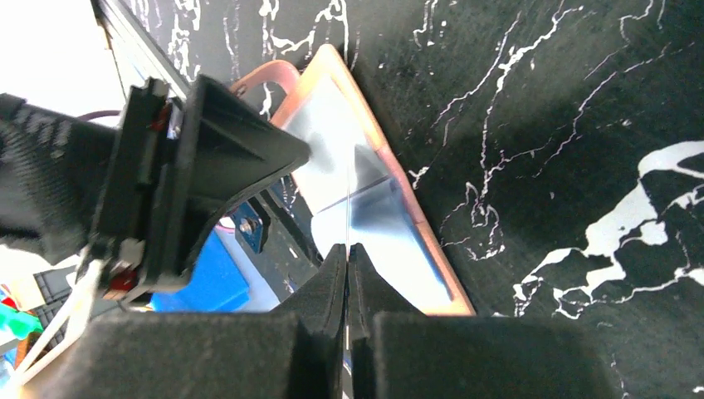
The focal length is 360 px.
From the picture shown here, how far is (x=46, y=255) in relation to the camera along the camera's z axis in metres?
0.155

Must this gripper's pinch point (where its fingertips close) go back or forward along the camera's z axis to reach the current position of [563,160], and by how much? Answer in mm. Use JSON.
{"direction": "back", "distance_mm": 26}

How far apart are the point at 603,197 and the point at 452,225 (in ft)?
0.217

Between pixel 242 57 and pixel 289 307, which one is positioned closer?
pixel 289 307

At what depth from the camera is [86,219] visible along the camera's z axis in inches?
5.79

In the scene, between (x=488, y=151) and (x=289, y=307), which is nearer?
(x=289, y=307)

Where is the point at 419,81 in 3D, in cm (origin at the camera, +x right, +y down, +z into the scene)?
(2.9, -5.2, 15.4)

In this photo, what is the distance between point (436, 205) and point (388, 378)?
5.92 inches

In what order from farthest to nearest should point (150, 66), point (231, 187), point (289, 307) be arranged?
1. point (150, 66)
2. point (231, 187)
3. point (289, 307)

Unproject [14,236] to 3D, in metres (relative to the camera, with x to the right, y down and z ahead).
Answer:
(-0.135, 0.013, 0.142)

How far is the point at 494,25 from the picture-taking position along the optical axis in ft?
0.399

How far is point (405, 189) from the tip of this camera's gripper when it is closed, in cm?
5.0

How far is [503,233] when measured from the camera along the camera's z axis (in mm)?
153

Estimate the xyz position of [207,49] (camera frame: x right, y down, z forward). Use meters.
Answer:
(-0.120, -0.127, 0.296)

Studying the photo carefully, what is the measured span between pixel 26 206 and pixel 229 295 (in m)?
0.359

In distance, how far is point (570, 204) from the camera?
0.127 meters

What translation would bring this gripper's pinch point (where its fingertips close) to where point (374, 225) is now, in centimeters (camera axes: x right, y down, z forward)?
(1.4, -0.6, 5.7)

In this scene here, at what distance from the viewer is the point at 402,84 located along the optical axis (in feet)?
0.527

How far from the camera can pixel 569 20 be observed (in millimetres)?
105

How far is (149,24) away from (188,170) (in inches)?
12.46

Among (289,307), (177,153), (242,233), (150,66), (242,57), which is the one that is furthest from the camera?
(150,66)

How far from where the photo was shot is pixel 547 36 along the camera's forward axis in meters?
0.111

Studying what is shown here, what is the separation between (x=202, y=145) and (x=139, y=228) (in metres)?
0.051

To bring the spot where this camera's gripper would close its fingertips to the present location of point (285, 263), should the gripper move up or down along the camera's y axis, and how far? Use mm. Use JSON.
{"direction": "down", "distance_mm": 41}

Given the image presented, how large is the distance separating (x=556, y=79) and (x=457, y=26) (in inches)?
1.61

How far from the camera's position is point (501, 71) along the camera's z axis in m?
0.126
